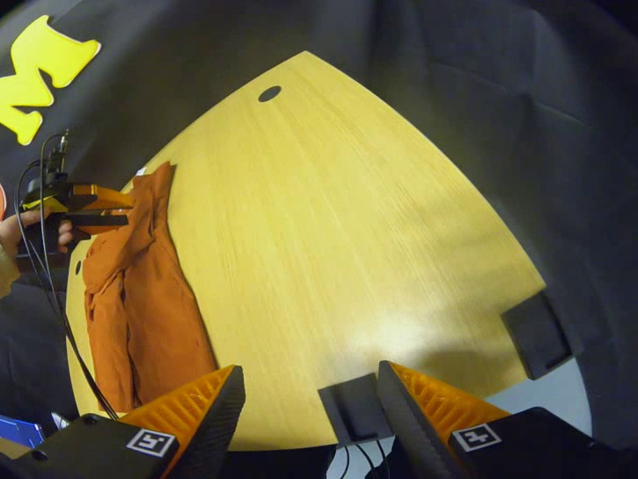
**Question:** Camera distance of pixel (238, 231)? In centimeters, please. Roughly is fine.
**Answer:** 37

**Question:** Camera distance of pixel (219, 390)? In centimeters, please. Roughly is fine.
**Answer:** 11

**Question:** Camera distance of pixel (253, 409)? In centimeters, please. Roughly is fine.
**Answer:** 25

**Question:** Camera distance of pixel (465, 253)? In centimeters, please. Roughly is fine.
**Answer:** 22

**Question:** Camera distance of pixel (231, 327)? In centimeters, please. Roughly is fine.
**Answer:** 31

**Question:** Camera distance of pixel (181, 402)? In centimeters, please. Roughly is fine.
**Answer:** 9

